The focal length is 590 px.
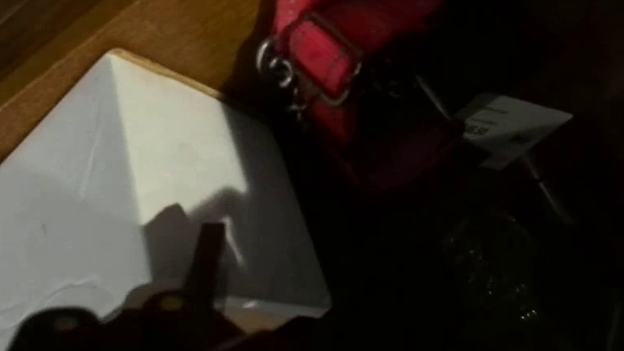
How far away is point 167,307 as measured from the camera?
0.366 feet

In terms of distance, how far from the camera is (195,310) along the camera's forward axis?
112 millimetres

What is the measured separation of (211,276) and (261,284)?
0.056 meters

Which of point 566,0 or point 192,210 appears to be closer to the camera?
point 192,210

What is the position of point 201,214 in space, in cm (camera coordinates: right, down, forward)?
(-3.4, 1.2, 17.9)

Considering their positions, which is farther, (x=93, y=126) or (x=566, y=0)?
(x=566, y=0)

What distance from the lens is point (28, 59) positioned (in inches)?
7.59

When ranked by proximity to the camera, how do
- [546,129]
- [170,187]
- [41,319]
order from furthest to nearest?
[546,129] > [170,187] > [41,319]

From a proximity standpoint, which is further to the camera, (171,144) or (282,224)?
(282,224)

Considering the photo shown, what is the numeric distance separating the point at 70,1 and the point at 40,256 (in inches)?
3.20

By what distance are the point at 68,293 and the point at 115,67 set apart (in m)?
0.072

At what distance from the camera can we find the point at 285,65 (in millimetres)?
205

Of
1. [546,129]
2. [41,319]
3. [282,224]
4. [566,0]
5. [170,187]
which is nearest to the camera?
[41,319]

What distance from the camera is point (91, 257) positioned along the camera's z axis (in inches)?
6.59

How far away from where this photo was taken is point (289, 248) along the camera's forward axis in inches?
8.13

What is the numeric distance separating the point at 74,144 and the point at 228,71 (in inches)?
2.42

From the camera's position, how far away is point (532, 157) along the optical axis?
37.8 cm

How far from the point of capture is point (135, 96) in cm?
18.7

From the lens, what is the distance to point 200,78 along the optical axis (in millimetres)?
215

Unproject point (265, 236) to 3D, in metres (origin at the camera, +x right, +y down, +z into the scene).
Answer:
(-0.016, 0.020, 0.199)

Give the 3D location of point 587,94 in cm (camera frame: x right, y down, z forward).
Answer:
(13.9, -4.1, 31.5)

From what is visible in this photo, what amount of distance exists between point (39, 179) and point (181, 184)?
2.23 inches
